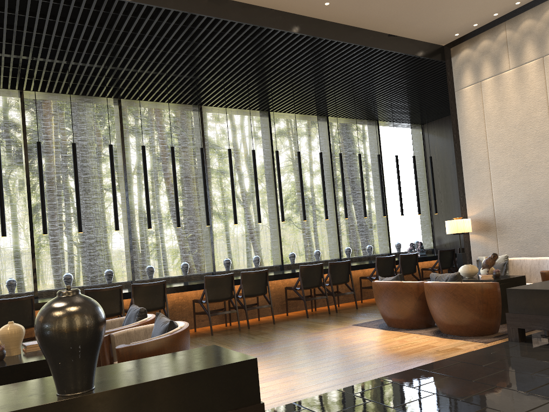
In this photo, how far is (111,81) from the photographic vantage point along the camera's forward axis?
8.19 m

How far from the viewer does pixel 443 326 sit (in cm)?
516

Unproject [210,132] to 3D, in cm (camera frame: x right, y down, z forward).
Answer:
(-122, -140, 925)

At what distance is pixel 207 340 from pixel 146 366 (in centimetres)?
371

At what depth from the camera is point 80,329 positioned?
2.09 metres

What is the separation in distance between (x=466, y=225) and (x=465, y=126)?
1.60 meters

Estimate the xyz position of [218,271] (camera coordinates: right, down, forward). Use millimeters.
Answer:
(-1050, 1244, 8962)

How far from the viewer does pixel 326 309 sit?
8149mm

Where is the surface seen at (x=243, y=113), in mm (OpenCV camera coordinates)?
(-615, -1849, 9681)

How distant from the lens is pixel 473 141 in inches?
297

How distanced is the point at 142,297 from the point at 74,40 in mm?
3594

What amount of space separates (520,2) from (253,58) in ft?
12.3

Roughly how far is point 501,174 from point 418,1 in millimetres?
2760

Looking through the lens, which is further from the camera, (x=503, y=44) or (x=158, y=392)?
(x=503, y=44)

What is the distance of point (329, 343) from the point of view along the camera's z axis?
5.30m

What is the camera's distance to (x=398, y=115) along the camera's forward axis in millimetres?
11150

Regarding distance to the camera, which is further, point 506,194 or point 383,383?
point 506,194

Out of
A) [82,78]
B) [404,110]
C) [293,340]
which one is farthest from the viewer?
[404,110]

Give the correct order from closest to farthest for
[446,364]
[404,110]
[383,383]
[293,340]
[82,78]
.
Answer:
[383,383] < [446,364] < [293,340] < [82,78] < [404,110]

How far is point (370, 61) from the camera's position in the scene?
25.4 feet

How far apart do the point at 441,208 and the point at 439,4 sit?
6174mm

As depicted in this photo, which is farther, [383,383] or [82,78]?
[82,78]

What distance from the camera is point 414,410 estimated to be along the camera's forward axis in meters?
2.96
